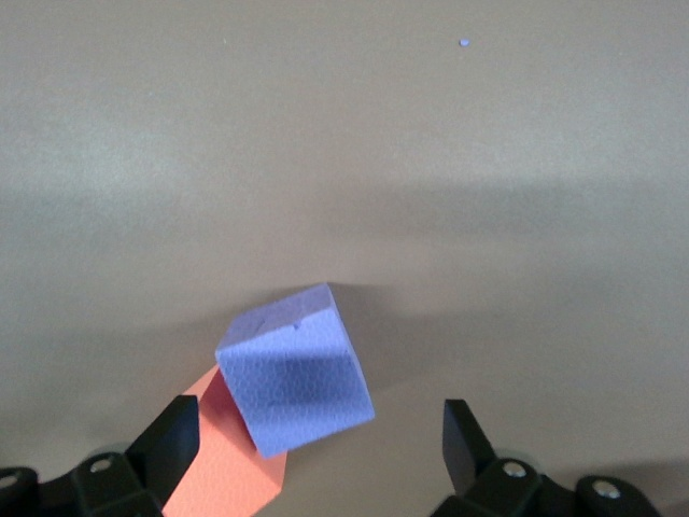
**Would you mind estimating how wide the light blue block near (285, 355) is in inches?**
2.3

